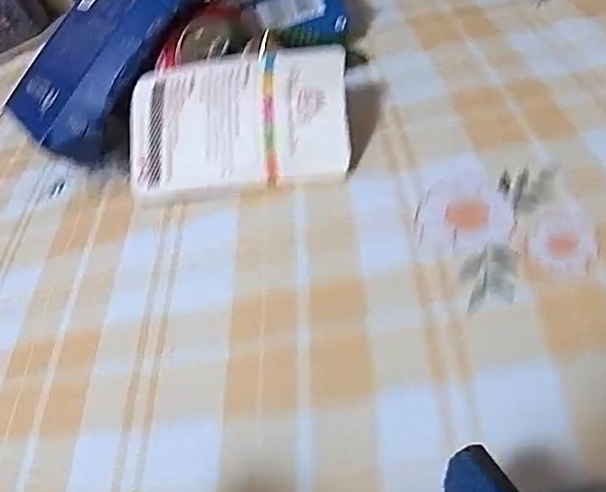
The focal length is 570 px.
From the camera's viewpoint, the closer of pixel (529, 374) and pixel (525, 163) is pixel (529, 374).
Of pixel (549, 431) and pixel (143, 392), the camera is closer to pixel (549, 431).
The estimated depth of pixel (485, 288) from the camera is 18 centimetres.
